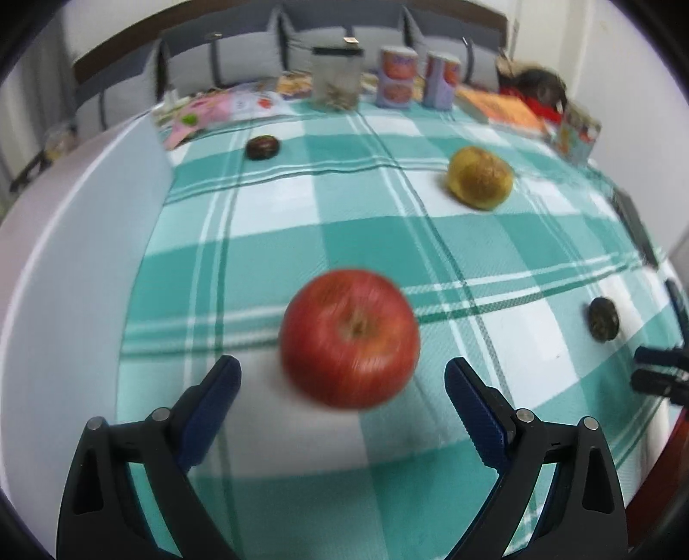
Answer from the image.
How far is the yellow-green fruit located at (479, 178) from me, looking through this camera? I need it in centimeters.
Close to 20.1 centimeters.
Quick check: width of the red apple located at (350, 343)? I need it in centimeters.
I'd say 6.1 centimeters.
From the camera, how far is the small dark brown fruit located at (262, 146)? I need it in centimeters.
I'd say 26.8 centimeters.
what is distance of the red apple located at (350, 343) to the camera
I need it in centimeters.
The red apple located at (350, 343) sits about 10.2 centimeters away.
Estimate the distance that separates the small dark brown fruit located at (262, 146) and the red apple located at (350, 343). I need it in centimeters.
It comes to 26.4 centimeters.
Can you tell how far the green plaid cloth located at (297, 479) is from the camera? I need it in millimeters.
Somewhere near 110 millimeters.
